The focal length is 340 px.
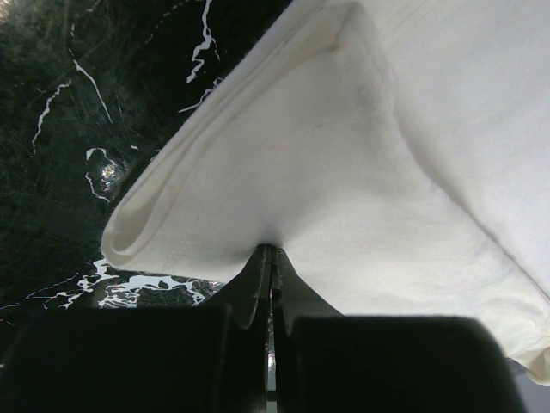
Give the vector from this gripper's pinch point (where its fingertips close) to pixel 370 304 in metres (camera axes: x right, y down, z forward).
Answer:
(0.061, 0.040, 0.061)

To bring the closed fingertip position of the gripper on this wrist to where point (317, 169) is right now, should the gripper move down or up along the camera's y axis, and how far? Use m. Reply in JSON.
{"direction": "up", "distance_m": 0.033}

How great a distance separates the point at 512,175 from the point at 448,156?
0.041m

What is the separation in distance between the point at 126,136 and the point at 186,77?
25 millimetres

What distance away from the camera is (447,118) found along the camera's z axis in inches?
4.44

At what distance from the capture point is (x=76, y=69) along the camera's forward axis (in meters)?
0.078

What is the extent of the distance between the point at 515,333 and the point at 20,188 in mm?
422

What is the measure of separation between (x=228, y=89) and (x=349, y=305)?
0.160m

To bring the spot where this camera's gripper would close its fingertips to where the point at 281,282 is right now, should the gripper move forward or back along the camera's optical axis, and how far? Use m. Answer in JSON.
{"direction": "back", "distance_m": 0.052}

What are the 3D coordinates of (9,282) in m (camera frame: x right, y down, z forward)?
(-0.109, 0.030, 0.135)

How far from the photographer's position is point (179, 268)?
14.0cm

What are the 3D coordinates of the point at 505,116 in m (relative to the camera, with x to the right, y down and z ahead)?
(0.081, -0.033, 0.117)

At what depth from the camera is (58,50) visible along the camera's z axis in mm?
74

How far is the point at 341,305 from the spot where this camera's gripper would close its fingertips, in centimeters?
7.9

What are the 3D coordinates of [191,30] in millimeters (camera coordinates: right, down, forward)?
(-20, -41, 76)

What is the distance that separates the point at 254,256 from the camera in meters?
0.123

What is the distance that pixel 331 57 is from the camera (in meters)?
0.087

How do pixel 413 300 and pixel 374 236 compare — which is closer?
pixel 374 236

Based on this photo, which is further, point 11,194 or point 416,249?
point 416,249

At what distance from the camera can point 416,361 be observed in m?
0.031

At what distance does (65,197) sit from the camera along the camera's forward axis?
107 millimetres

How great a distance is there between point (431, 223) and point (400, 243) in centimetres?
1.7

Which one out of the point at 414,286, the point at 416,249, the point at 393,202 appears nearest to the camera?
the point at 393,202

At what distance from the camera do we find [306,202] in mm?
129

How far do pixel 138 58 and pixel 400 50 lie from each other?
68 millimetres

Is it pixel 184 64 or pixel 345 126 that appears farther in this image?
pixel 345 126

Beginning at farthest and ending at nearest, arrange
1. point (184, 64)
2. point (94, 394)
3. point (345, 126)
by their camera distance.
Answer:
point (345, 126) → point (184, 64) → point (94, 394)
